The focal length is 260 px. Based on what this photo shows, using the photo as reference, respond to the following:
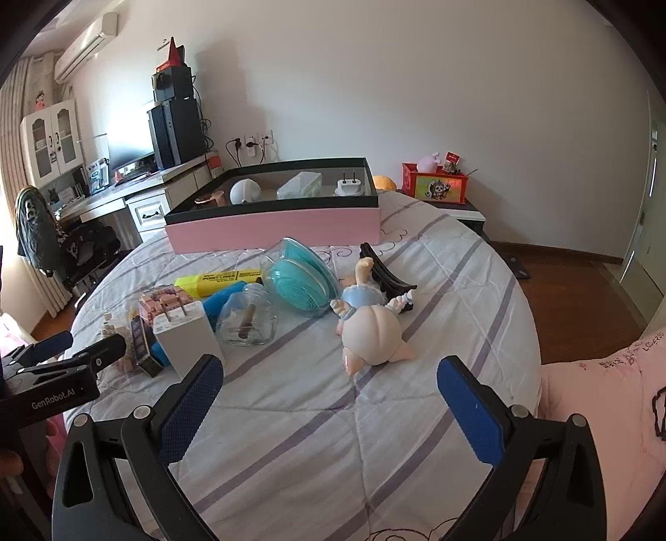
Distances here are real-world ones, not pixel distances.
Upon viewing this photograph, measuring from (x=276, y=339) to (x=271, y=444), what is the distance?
0.272ft

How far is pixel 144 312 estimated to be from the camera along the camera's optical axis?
182 millimetres

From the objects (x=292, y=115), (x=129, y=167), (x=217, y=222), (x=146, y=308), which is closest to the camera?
(x=146, y=308)

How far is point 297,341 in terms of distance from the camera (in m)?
0.19

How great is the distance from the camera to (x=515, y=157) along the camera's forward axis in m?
1.14

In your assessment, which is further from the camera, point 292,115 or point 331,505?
point 292,115

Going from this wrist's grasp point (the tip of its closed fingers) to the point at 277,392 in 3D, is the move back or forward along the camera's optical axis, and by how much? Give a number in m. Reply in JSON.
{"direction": "forward", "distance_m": 0.023}

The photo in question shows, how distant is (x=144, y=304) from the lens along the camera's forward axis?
0.18 metres

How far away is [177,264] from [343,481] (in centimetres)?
30.1

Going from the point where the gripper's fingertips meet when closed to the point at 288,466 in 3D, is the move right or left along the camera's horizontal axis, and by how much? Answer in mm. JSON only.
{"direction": "left", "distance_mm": 23}

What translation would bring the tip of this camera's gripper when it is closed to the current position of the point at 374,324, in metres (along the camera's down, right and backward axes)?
(-0.012, 0.027, -0.026)

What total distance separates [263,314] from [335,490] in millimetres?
141

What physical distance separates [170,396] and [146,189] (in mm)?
1289

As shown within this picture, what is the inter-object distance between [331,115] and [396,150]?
40.8 cm

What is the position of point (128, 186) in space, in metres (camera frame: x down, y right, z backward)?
(-0.509, -1.029, -0.951)

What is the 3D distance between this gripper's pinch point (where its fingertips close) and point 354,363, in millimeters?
34

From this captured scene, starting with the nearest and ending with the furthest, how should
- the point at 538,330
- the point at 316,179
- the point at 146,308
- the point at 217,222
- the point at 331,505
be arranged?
1. the point at 331,505
2. the point at 146,308
3. the point at 217,222
4. the point at 316,179
5. the point at 538,330

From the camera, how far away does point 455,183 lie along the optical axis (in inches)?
44.43

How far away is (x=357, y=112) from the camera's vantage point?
1143 mm

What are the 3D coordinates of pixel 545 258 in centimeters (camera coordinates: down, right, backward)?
(-20.8, 169.7, -145.8)

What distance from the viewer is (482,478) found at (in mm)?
91

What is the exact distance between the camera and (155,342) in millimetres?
166

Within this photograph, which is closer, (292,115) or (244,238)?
(244,238)

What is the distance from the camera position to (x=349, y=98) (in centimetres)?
109.8

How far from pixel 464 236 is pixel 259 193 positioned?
0.27 m

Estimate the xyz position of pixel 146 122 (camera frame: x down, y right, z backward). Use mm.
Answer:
(-989, -1104, -1022)

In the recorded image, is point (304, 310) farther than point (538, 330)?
No
